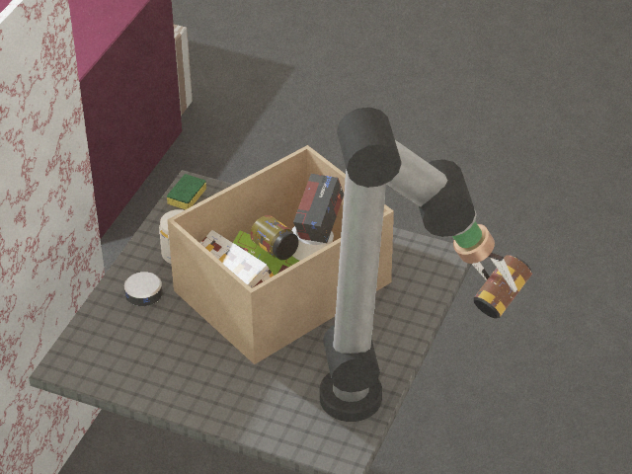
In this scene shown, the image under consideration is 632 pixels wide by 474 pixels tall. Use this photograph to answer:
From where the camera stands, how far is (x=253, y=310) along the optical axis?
3413 millimetres

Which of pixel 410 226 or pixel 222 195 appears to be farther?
pixel 410 226

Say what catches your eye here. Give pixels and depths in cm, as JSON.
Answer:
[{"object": "can", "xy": [501, 289], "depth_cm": 324.9}, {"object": "sponge", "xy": [186, 192], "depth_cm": 390.5}]

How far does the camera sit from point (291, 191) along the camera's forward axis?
12.365 feet

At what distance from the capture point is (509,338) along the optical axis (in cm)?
483.5

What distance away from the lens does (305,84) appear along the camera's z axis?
18.915ft

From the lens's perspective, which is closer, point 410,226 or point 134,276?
point 134,276

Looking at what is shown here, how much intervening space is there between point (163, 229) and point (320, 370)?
0.510 m

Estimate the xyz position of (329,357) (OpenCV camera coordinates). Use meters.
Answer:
(0.028, 0.250, 3.334)

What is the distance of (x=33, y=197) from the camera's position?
3.900 meters

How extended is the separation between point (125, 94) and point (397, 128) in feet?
3.351

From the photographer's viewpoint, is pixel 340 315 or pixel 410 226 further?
pixel 410 226

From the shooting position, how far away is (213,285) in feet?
11.507

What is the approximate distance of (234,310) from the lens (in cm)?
347.9

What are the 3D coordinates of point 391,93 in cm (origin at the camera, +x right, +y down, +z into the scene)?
(26.8, -51.1, 572.3)

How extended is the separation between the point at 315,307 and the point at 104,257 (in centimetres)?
169.0

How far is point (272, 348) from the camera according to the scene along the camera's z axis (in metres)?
3.534

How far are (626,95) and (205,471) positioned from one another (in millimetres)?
2198
